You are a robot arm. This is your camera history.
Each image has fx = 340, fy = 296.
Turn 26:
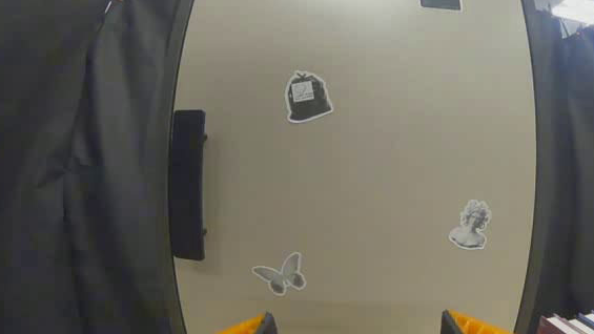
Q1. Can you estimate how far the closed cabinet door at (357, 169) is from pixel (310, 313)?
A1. 15.6 centimeters.

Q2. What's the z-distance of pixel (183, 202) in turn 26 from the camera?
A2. 28.8 centimeters.

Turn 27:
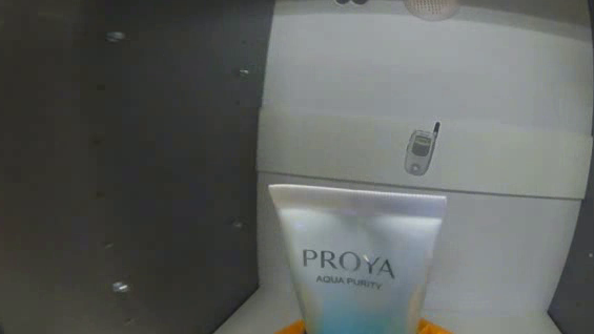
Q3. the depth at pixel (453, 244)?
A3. 30.3 centimeters.

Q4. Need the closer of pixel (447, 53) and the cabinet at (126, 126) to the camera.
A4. The cabinet at (126, 126).

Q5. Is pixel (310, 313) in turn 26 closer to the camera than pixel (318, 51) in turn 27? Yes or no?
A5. Yes.

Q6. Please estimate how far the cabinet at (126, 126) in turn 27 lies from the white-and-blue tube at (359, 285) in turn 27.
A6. 16.6 centimeters.

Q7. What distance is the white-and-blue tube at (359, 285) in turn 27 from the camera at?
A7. 9.1 centimeters.

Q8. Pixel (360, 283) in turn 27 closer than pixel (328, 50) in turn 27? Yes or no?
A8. Yes.

